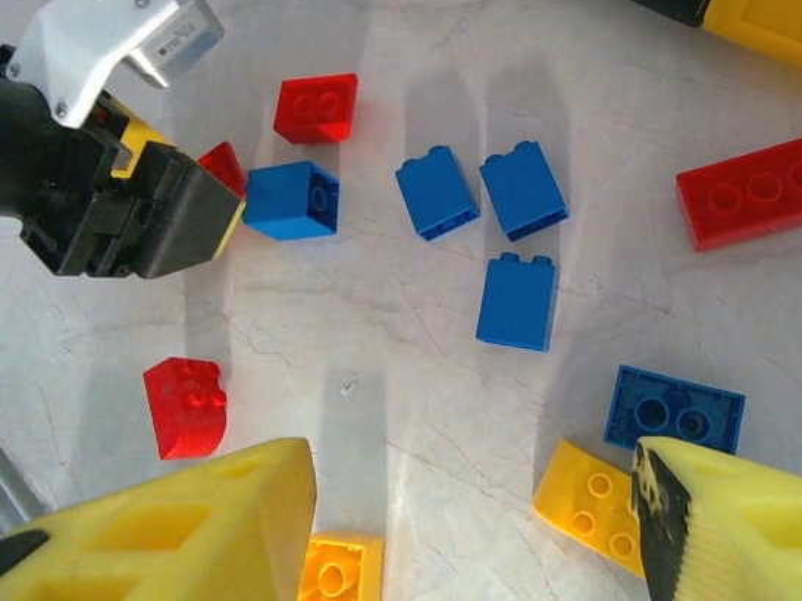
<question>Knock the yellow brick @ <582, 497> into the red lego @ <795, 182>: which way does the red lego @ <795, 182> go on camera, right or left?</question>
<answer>right</answer>
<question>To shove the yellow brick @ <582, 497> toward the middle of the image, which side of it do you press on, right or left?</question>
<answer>right</answer>
